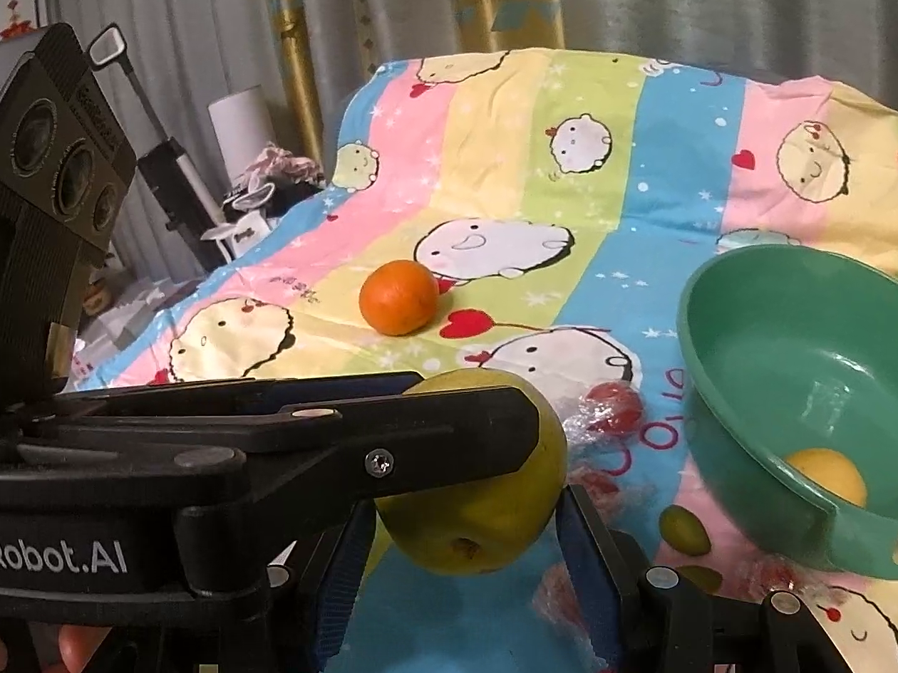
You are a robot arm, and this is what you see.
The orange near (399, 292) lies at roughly 32.7 centimeters from the camera.
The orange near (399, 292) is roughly 6.3 centimeters across.
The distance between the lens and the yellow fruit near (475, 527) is 9.7 centimeters.
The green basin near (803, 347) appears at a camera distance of 24.3 centimeters.
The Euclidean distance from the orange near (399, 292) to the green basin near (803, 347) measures 30.4 centimeters.
